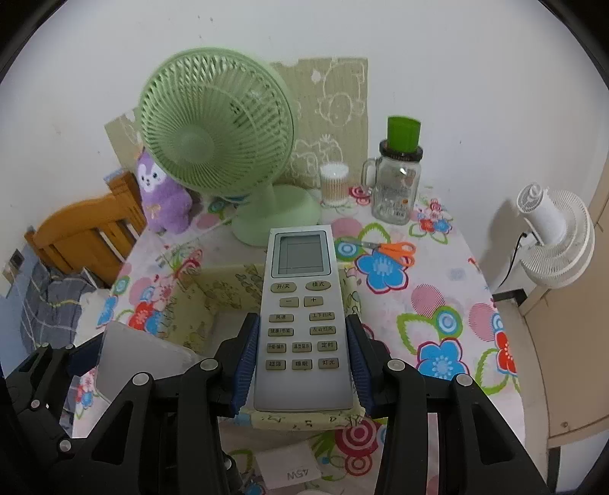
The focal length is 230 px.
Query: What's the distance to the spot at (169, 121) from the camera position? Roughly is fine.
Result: about 0.20 m
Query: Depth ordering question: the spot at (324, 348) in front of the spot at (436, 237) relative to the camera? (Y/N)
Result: Y
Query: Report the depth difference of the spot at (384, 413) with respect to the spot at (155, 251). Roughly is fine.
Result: about -0.37 m
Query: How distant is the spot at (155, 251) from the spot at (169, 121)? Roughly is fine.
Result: about 0.31 m
